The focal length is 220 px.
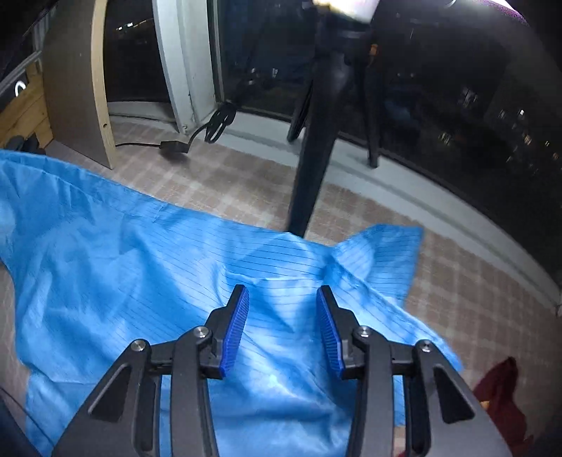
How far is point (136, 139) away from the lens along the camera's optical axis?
23.1 centimetres

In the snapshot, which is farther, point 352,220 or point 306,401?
point 352,220

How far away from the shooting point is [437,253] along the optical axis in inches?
6.66

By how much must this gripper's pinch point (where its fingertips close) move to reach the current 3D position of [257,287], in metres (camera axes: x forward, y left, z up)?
(0.009, 0.016, 0.002)

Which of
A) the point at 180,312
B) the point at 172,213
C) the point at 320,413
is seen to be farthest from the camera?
the point at 172,213

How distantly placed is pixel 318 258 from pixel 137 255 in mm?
141

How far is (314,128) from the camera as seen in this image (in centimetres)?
12.2

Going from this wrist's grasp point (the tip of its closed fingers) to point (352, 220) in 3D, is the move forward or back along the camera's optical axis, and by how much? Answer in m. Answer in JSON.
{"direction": "forward", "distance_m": 0.050}

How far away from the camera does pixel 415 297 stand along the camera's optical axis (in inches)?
5.78

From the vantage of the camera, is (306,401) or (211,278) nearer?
(306,401)

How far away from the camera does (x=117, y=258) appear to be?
0.143 m

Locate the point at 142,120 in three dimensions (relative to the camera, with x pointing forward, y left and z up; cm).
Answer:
(25.8, 22.1, 18.3)

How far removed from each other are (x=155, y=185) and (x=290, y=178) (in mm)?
137

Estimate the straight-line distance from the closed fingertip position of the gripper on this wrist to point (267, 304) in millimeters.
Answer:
13

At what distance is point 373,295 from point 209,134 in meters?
0.241

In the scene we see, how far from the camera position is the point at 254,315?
130 millimetres

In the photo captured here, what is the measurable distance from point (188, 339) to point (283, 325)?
2.69 inches

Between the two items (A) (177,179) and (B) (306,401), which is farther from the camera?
(A) (177,179)

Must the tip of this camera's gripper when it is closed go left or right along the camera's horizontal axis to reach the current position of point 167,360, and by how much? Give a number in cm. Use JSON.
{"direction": "left", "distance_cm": 4.4}

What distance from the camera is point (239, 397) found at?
3.85 inches

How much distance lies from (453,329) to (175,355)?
206 mm

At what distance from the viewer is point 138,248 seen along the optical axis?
0.486ft

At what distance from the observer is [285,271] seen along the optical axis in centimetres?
14.3

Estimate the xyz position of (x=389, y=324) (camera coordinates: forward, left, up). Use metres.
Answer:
(0.122, -0.071, -0.059)

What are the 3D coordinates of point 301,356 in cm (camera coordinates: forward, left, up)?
(11.4, -1.2, -7.2)

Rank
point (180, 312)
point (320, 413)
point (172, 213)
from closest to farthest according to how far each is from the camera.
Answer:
point (320, 413)
point (180, 312)
point (172, 213)

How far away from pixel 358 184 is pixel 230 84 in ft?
0.758
